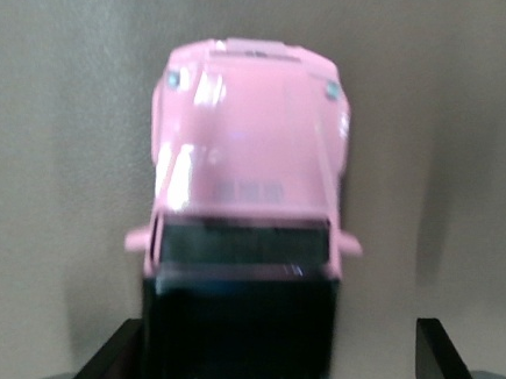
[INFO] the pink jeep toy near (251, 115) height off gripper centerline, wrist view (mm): 77 up
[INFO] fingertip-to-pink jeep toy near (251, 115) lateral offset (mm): 6 left
